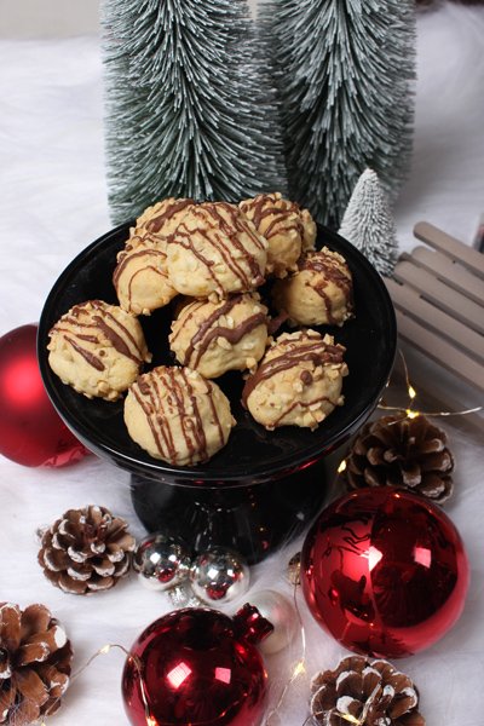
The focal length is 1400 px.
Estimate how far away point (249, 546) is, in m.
0.72
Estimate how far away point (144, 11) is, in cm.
75.7
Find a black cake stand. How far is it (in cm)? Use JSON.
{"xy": [253, 455], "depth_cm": 63.8}
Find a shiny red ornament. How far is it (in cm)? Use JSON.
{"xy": [385, 572], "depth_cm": 65.5}
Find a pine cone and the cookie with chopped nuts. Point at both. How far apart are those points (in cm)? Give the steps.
Pine cone: at (364, 695), depth ≈ 65.8 cm
Cookie with chopped nuts: at (178, 415), depth ≈ 63.1 cm
Offset across the image ≈ 15.8 cm
Depth offset = 65.8 − 63.1 = 2.7 cm
Total distance = √(offset across the image² + depth offset²) = √(15.8² + 2.7²) = 16.0 cm
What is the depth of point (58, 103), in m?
0.96
